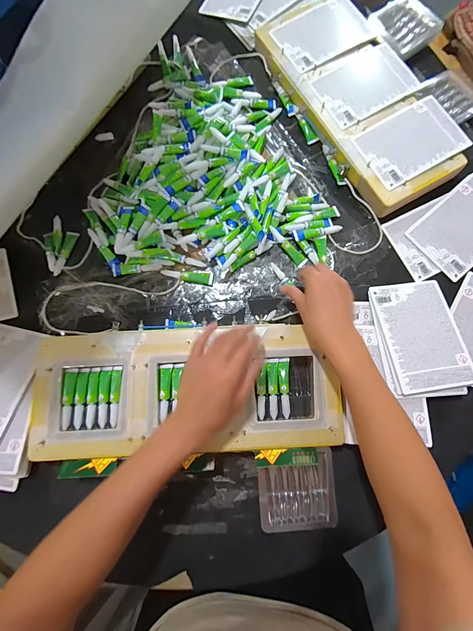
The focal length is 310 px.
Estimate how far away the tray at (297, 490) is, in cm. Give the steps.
Opposite edges: (315, 449), (315, 529)
Physical size ≈ 11.1 cm
Size in pixels = 529 - 449 = 80 px
Distance = focal length · physical size / size in pixels = 310 · 11.1 / 80 = 43.0 cm
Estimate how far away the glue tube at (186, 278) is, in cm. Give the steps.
Opposite edges: (160, 272), (213, 278)
Physical size ≈ 8.6 cm
Size in pixels = √((213 - 160)² + (278 - 272)²) = 53 px
Distance = focal length · physical size / size in pixels = 310 · 8.6 / 53 = 50.3 cm
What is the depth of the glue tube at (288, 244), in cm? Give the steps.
Opposite edges: (271, 226), (303, 266)
Physical size ≈ 8.6 cm
Size in pixels = √((303 - 271)² + (266 - 226)²) = 51 px
Distance = focal length · physical size / size in pixels = 310 · 8.6 / 51 = 52.3 cm
